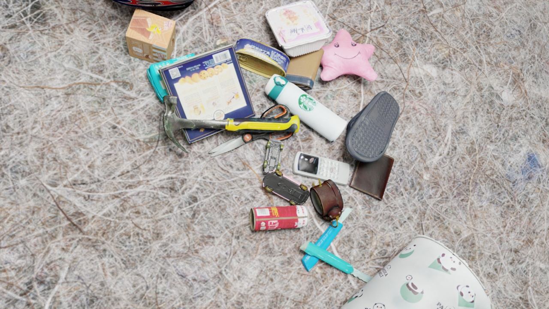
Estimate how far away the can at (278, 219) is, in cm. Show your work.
Edges: (250, 219), (307, 215)
Actual span parallel to the image plane ~ 13.6 cm
Apparent span = sqrt((307 - 250)**2 + (219 - 215)**2) = 57 px
Focal length ~ 390 px
Depth = focal length * actual span / apparent span = 390 * 13.6 / 57 = 93.1 cm
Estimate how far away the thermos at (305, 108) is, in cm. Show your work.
Edges: (268, 81), (341, 133)
Actual span parallel to the image plane ~ 22.9 cm
Apparent span = sqrt((341 - 268)**2 + (133 - 81)**2) = 90 px
Depth = focal length * actual span / apparent span = 390 * 22.9 / 90 = 99.2 cm
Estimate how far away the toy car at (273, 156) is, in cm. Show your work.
Edges: (273, 138), (268, 173)
Actual span parallel to the image plane ~ 8.6 cm
Apparent span = sqrt((273 - 268)**2 + (173 - 138)**2) = 35 px
Depth = focal length * actual span / apparent span = 390 * 8.6 / 35 = 95.8 cm
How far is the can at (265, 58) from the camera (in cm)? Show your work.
Edges: (234, 48), (287, 69)
Actual span parallel to the image plane ~ 14.5 cm
Apparent span = sqrt((287 - 234)**2 + (69 - 48)**2) = 57 px
Depth = focal length * actual span / apparent span = 390 * 14.5 / 57 = 99.2 cm
